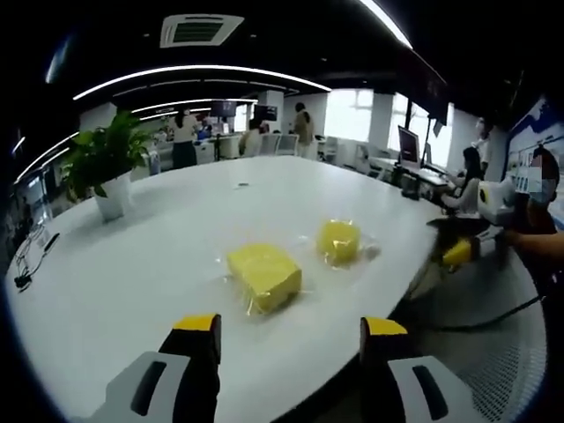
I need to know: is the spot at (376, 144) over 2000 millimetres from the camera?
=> yes
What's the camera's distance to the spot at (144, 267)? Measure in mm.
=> 253 millimetres
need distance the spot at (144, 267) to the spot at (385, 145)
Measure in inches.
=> 206.5 inches
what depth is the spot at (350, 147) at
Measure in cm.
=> 458.4 centimetres
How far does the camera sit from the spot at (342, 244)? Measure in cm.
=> 30.1 centimetres
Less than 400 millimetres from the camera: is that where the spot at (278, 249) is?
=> yes
